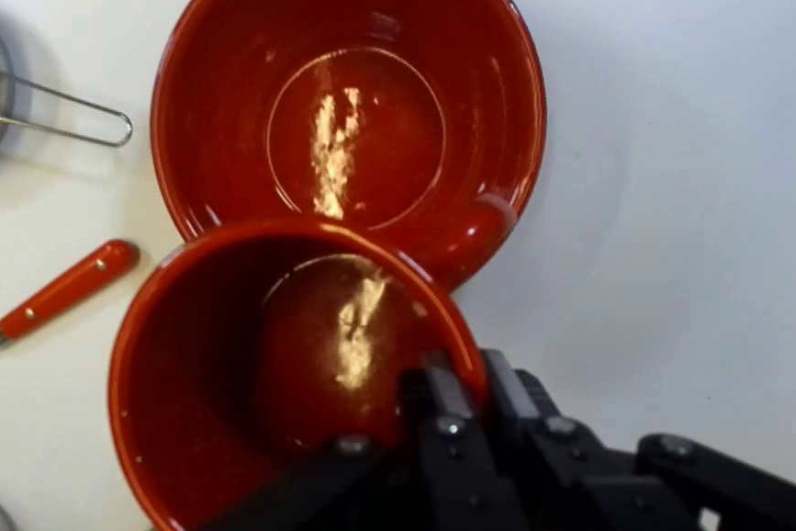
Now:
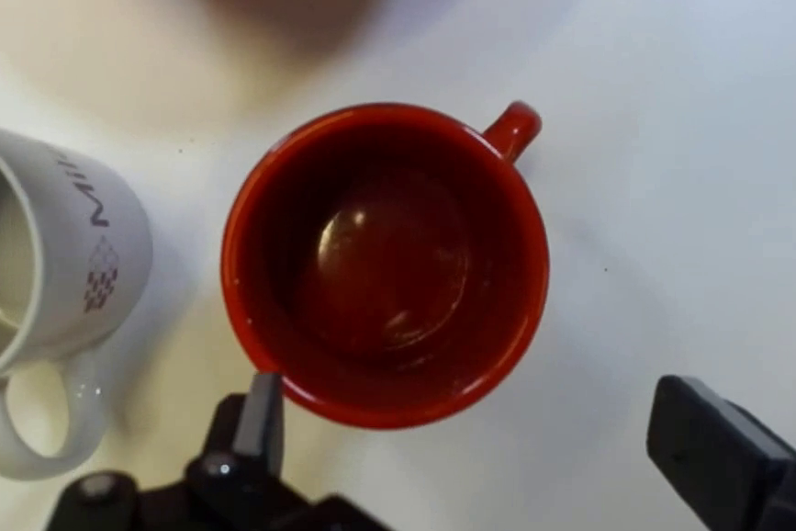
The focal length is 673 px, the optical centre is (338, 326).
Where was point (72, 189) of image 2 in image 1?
hidden
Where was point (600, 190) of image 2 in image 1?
[682, 340]
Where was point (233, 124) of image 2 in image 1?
hidden
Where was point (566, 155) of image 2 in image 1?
[646, 321]
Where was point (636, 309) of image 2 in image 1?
[741, 421]
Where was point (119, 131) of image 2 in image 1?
hidden
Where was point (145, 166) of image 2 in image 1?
hidden
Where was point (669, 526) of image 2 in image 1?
out of view
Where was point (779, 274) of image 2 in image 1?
out of view
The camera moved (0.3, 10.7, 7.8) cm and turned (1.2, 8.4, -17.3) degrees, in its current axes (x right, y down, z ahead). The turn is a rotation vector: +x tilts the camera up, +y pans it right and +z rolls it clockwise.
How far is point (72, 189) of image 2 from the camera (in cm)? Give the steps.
In image 1: hidden, so can't triangulate
Depth by eye ≈ 21.1 cm
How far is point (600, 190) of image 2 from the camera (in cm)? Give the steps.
In image 1: (682, 340)
Lens distortion: small
Without the rotation = (682, 340) rotated by (-1.2, -8.4, 17.3) degrees = (547, 434)
Shift in y = 434 − 190 = 244 px
Pixels from centre = 434 − 326 = 108 px
Depth = (focal length × move down − pixels from centre × move ahead) / shift = (673 × 10.7 − 108 × 7.8) / 244 = (7201.1 − 842.4) / 244 = 6358.7 / 244 = 26.1 cm
